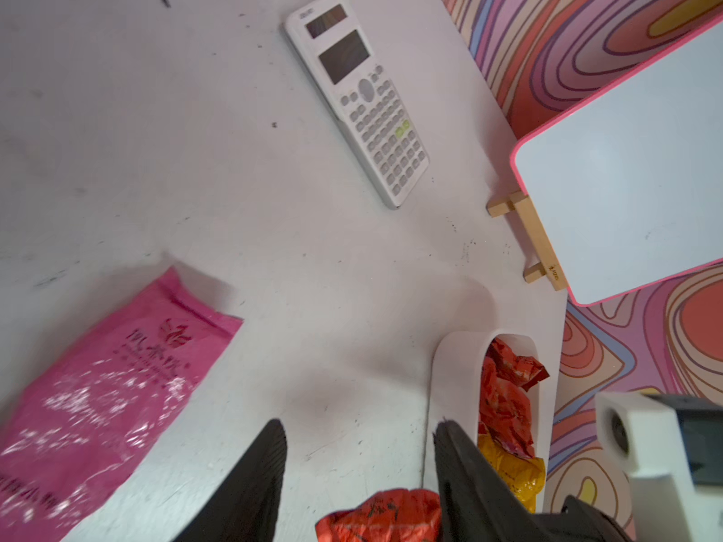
[request] Is it the case that the point at (304, 268) lies farther from the camera than the point at (523, 453)?
[reply] No.
[request] 300 millimeters — is the point at (690, 232) closer than that to the camera?
[reply] No.
[request] The point at (208, 305) and the point at (690, 232): distance? [mm]
[reply] 621 millimeters.
